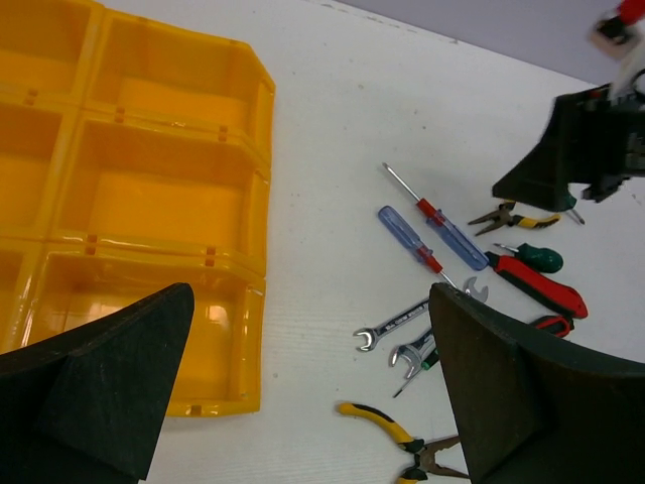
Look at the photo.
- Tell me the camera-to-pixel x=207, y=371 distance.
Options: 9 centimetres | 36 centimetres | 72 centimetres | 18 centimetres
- 36 centimetres
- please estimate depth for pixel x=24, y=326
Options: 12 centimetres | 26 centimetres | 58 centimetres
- 26 centimetres
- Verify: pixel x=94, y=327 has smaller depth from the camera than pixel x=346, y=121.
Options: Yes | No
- Yes
